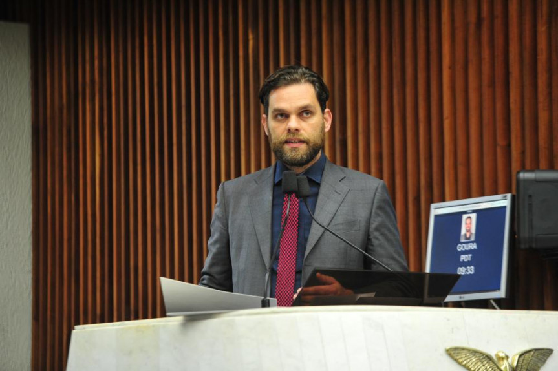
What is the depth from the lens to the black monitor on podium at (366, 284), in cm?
334.6
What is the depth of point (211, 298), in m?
3.304
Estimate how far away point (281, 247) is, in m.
4.090
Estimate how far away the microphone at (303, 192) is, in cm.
405.2
